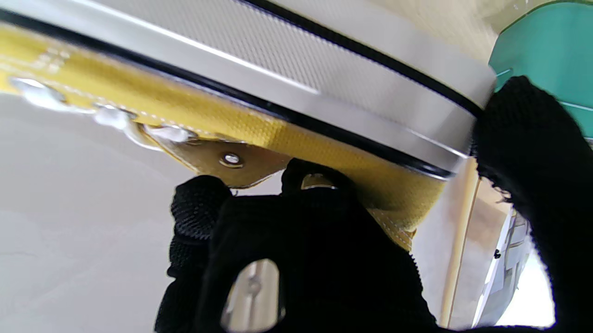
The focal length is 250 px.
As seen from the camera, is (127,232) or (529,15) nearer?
(127,232)

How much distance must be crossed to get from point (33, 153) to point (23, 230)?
0.074 m

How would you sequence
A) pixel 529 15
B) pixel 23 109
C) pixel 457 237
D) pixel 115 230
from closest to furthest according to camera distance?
pixel 23 109, pixel 115 230, pixel 529 15, pixel 457 237

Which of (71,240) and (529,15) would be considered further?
(529,15)

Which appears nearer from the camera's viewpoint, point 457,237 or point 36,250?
point 36,250

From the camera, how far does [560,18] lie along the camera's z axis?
1.108 ft

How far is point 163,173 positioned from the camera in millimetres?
295

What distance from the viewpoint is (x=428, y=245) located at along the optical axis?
0.738m

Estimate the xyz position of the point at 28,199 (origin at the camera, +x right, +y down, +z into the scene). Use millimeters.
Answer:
(-260, 33, 235)

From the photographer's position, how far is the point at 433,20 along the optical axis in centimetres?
43.3

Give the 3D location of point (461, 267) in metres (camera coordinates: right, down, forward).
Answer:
(0.546, 0.357, 0.868)

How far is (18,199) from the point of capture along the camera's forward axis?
23.1 centimetres

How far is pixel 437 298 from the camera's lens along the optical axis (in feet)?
2.697

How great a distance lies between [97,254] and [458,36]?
63.4 cm

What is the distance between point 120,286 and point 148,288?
0.029 m

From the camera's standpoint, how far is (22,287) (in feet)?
0.789

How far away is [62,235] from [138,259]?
0.076 metres

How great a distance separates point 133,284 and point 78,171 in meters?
0.141

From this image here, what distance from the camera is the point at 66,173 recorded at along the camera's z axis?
24.9 cm

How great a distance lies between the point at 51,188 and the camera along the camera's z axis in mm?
244

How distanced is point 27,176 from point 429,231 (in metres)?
0.817

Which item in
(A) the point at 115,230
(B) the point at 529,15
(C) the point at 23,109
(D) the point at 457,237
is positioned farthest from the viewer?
(D) the point at 457,237

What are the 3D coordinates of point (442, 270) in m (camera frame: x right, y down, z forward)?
(0.445, 0.340, 0.805)
